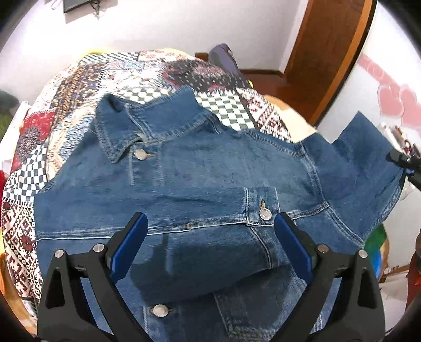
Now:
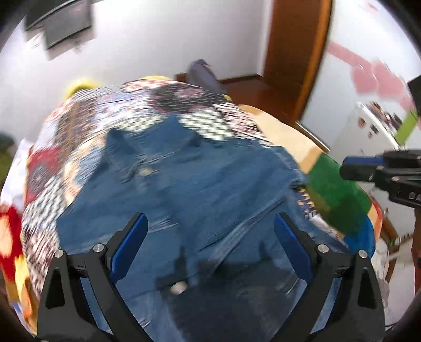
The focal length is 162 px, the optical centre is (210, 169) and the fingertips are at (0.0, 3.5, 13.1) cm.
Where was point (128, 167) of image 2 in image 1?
[119, 145]
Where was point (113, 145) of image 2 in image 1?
[104, 116]
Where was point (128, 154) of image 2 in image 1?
[122, 129]
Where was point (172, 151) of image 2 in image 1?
[178, 134]
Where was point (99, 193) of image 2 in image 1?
[81, 173]
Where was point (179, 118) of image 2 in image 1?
[192, 96]
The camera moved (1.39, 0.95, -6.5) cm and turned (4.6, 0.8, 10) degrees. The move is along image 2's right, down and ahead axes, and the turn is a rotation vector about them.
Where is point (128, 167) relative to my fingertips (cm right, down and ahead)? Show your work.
Same point in image 1: (119, 145)
Lens distortion: too large to triangulate
Depth ≈ 26.5 cm
Right of the camera ≈ -14.9 cm
Down from the camera ≈ -0.4 cm
From the fingertips = (right, down, depth) − fingertips = (-14.9, -0.4, 26.5) − (0.0, 3.5, 13.1) = (-14.9, -3.9, 13.4) cm
Between the fingers? no
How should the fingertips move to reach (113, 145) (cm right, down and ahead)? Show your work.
Same point in image 1: (104, 116)
Lens distortion: too large to triangulate
Depth ≈ 26.3 cm
Right of the camera ≈ -18.4 cm
Down from the camera ≈ -4.4 cm
From the fingertips = (right, down, depth) − fingertips = (-18.4, -4.4, 26.3) − (0.0, 3.5, 13.1) = (-18.4, -7.9, 13.2) cm
Between the fingers? no
